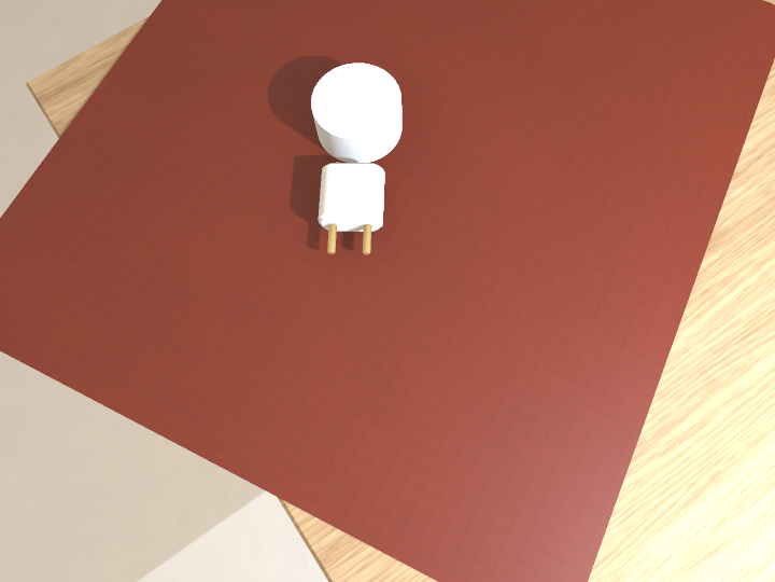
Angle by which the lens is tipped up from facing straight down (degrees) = 20 deg
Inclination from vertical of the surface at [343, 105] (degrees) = 90 deg
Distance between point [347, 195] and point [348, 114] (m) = 0.048 meters
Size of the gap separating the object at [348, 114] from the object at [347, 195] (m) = 0.010 meters
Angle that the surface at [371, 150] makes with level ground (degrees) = 90 deg
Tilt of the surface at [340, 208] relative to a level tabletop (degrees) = 2 deg
